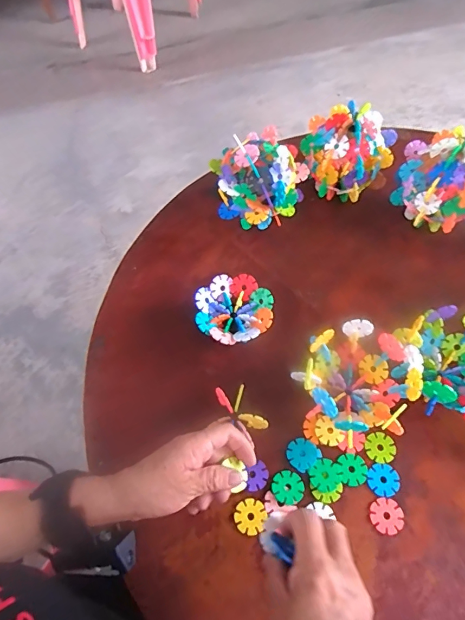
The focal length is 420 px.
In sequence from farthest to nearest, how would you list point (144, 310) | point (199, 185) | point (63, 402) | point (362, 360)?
point (63, 402)
point (199, 185)
point (144, 310)
point (362, 360)

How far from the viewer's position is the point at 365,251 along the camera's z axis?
1.923 ft

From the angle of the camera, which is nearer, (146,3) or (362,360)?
(362,360)

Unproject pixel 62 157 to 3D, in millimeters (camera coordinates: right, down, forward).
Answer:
(-548, -491, 1352)

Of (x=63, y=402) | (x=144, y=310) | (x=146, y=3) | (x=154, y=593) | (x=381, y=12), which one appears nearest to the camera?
(x=154, y=593)

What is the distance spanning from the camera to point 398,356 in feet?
1.412

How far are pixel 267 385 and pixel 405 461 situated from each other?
0.534 feet

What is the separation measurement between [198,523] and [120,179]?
1.190m

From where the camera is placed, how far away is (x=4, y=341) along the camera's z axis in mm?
1074

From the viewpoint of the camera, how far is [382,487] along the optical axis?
16.74 inches

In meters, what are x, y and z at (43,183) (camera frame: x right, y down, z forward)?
(-0.593, -0.395, 1.319)

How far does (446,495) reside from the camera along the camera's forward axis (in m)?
0.422

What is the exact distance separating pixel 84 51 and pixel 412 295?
68.13 inches

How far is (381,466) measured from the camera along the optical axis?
0.435m

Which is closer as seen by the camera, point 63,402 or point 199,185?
point 199,185

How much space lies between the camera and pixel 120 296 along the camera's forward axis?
0.536 meters

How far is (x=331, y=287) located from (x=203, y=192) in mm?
240

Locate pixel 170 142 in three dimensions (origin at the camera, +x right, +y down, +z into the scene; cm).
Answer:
(-21.1, -57.4, 144.2)

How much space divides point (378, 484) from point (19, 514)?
13.07 inches

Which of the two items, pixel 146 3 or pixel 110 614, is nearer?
pixel 110 614

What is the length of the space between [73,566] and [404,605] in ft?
0.962

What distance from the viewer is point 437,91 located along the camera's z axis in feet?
4.967

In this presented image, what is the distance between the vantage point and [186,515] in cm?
41.2
